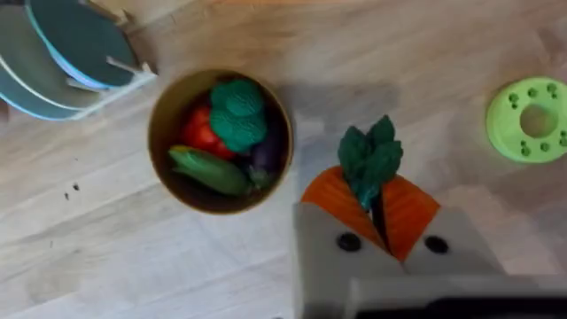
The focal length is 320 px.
Set the gripper width for the vegetable seen at (215,172): how wide is it?
3.1 centimeters

From the image, estimate how long the vegetable seen at (215,172) really is.
9.0 centimeters

